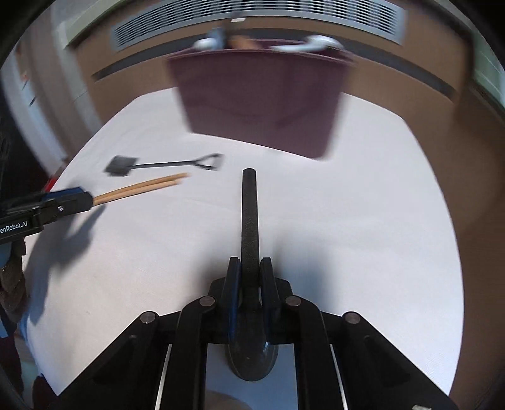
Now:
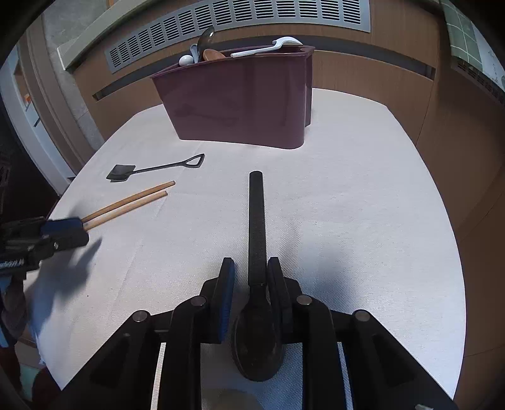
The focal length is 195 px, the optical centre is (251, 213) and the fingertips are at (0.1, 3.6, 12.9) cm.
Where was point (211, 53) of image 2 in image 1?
[238, 41]
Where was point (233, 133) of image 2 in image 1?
[252, 132]
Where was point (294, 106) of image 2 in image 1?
[324, 111]
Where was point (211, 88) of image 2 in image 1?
[236, 81]
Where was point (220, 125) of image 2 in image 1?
[240, 124]
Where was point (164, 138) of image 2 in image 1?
[172, 130]
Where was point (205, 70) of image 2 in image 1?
[231, 59]
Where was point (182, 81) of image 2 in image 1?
[203, 68]
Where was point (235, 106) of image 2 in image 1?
[259, 102]
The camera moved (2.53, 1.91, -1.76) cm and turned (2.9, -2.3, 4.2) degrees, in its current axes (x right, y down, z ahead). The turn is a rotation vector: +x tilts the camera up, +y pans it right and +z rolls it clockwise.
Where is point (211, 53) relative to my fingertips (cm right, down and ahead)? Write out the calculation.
Same point in image 1: (238, 41)
Lens distortion: too large to triangulate
Estimated depth ~ 14.4 cm
Right of the camera ~ -4.0 cm
Down from the camera ~ -16.3 cm
From the fingertips = (right, down, depth) - fingertips = (-4.0, -16.3, 14.4) - (0.1, 3.6, 12.9) = (-4.1, -19.9, 1.5) cm
Between the fingers? no
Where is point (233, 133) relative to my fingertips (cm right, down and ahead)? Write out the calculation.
Same point in image 1: (252, 132)
Lens distortion: too large to triangulate
Estimated depth ~ 20.9 cm
Right of the camera ~ -2.1 cm
Down from the camera ~ -9.2 cm
From the fingertips = (right, down, depth) - fingertips = (-2.1, -9.2, 20.9) - (0.1, 3.6, 12.9) = (-2.2, -12.8, 8.0) cm
Between the fingers? no
